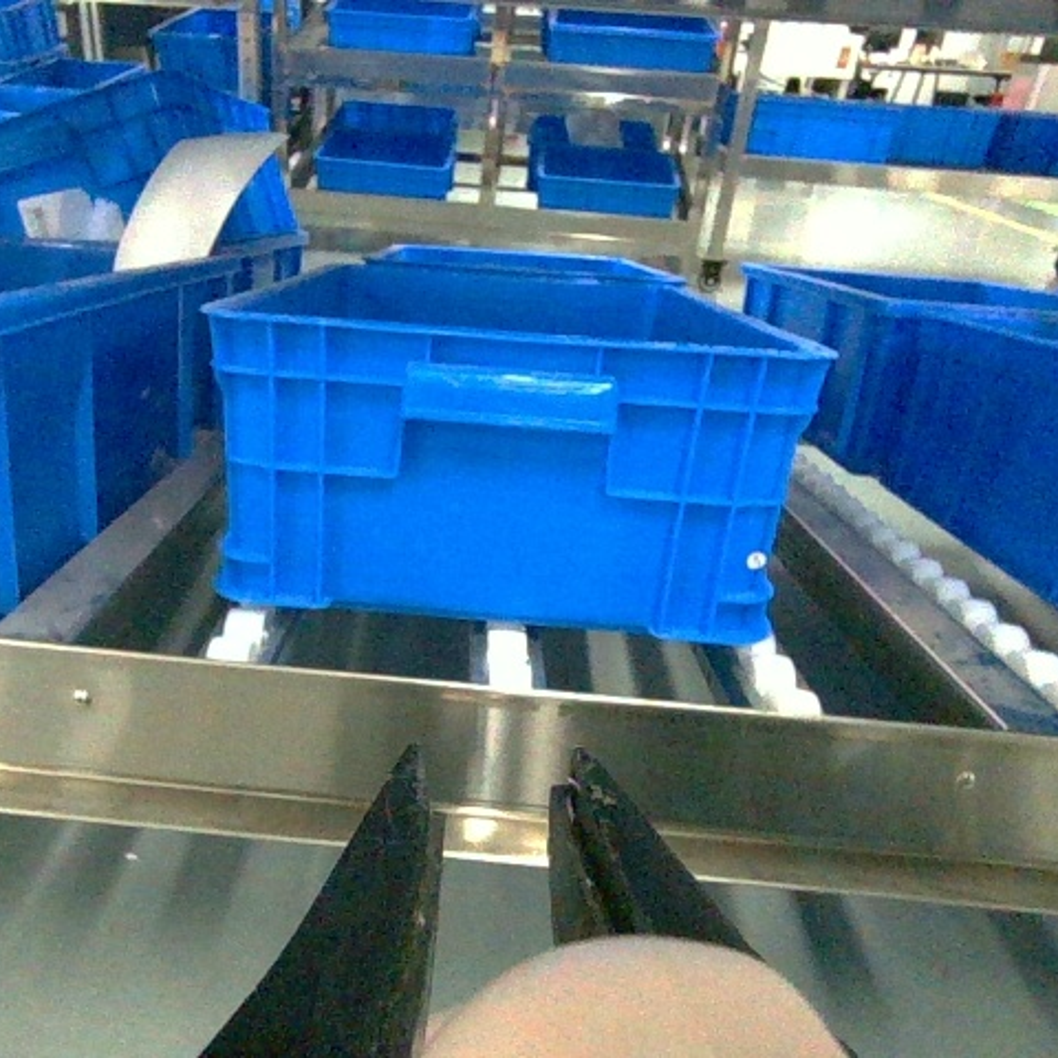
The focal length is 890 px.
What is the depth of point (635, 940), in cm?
6.6
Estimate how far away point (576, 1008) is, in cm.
7.3
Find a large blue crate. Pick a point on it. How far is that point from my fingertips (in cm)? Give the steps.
Where the fingertips would meet: pixel (502, 749), depth ≈ 10.0 cm
Large blue crate: pixel (461, 441), depth ≈ 44.2 cm
Ahead = object depth − fingertip depth = 44.2 − 10.0 = 34.2 cm
Right of the fingertips ≈ 0.9 cm
Down from the fingertips ≈ -7.6 cm
Straight-line distance = √(ahead² + right² + down²) = √(34.2² + 0.9² + (-7.6)²) = 35.0 cm
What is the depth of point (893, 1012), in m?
0.64
